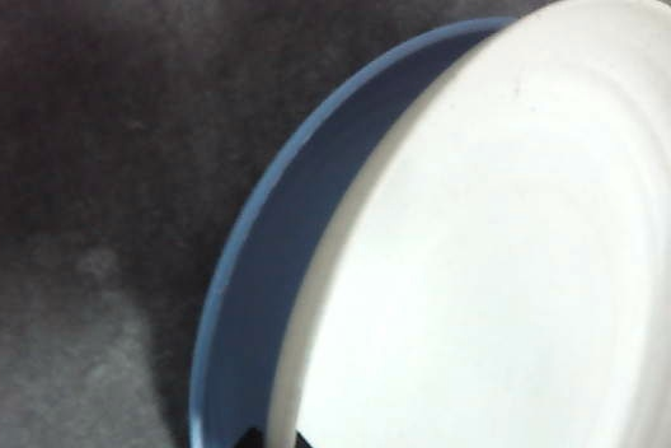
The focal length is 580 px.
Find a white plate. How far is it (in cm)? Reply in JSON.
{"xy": [493, 331], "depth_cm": 15.3}
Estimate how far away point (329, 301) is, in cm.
8.8
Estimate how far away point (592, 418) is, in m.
0.202
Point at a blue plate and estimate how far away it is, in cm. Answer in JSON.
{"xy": [253, 281], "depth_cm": 14.9}
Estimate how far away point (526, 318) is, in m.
0.162
